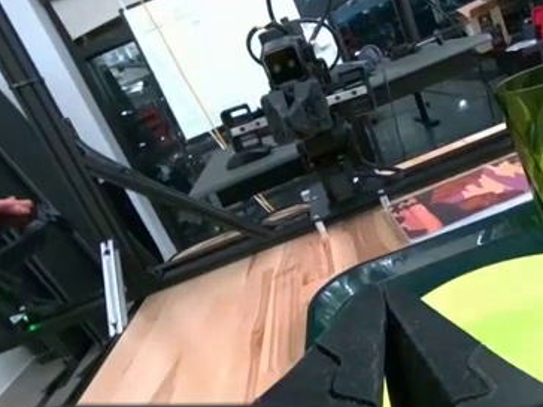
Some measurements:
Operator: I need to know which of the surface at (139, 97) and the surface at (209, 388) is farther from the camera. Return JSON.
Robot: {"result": "surface at (139, 97)"}
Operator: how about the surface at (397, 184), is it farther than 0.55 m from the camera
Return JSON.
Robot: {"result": true}
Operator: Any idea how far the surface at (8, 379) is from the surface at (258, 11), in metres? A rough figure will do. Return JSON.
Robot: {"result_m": 2.52}
